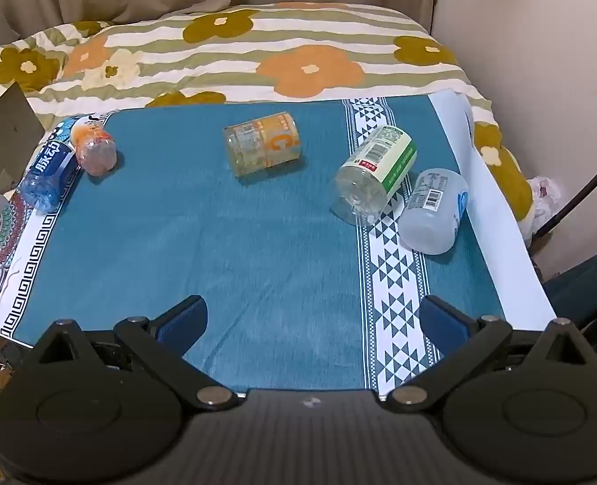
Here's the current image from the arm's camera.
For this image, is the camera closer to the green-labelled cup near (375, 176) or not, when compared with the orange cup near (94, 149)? yes
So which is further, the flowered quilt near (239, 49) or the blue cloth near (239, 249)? the flowered quilt
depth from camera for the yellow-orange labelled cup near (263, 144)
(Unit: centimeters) 34.8 centimeters
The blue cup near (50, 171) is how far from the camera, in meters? 0.336 meters
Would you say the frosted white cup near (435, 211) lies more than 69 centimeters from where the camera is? no
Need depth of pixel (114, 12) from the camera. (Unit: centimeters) 115.6 centimeters
